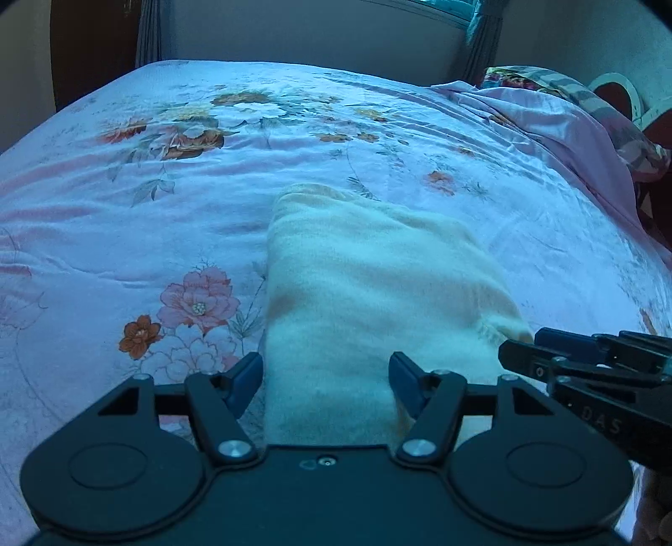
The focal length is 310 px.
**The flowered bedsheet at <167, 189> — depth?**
299 mm

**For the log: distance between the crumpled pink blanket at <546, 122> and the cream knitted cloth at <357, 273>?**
866 mm

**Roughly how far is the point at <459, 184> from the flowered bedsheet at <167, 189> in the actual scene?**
383 mm

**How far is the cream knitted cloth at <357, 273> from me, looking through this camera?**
204 mm

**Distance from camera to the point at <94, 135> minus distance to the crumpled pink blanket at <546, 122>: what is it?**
-255 mm

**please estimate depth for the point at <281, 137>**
401 mm

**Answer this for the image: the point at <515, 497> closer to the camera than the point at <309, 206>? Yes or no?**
Yes

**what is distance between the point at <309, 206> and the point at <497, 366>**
189 mm

